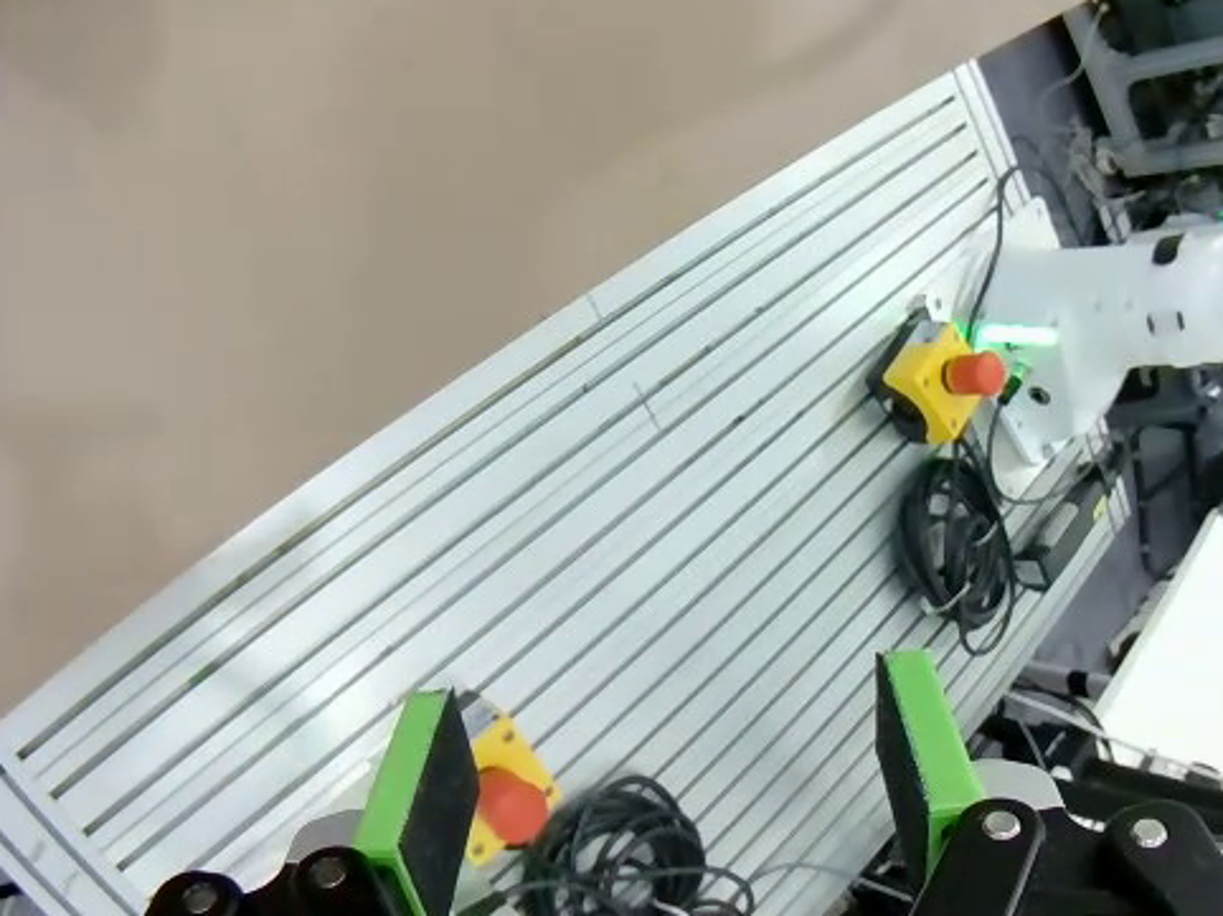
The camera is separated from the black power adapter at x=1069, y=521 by 91.5 centimeters.
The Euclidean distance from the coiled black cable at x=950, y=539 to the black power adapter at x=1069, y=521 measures 20.4 centimeters.
